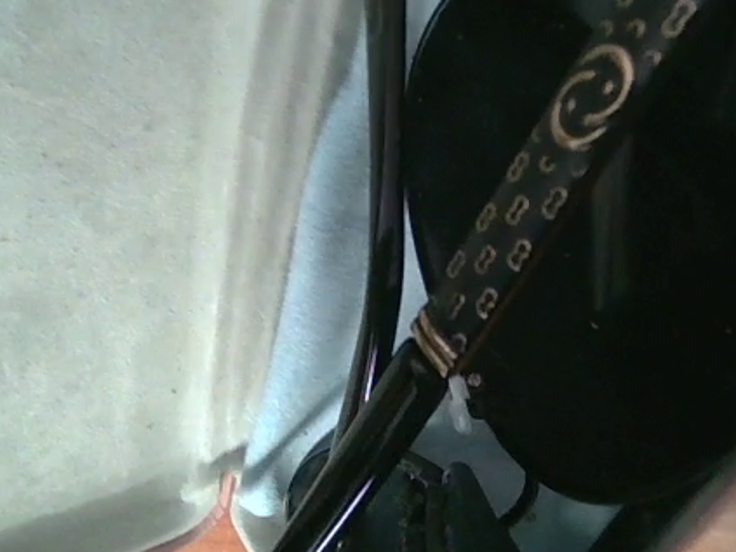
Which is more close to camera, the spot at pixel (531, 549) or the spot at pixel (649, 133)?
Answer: Closer: the spot at pixel (649, 133)
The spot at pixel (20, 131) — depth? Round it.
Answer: That's 9 centimeters.
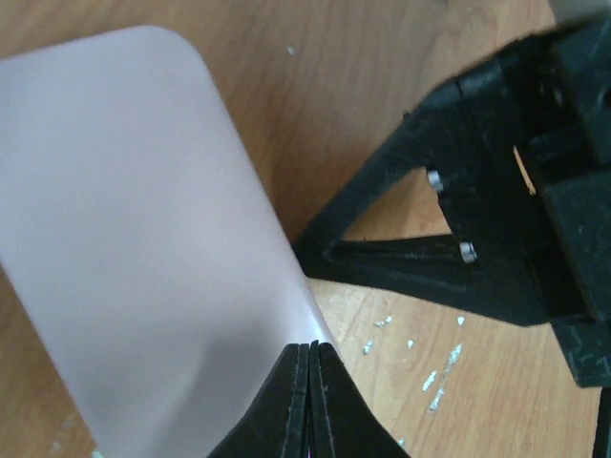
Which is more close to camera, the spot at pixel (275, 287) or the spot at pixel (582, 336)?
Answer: Closer: the spot at pixel (582, 336)
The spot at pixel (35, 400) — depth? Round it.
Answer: That's 11 centimeters.
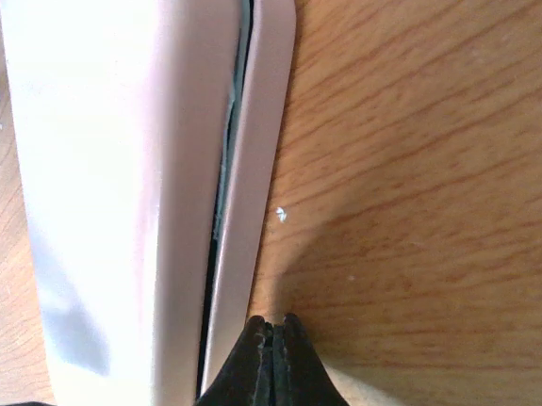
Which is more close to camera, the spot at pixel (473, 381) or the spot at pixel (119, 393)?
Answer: Closer: the spot at pixel (473, 381)
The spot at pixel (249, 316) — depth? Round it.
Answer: That's 11 centimeters.
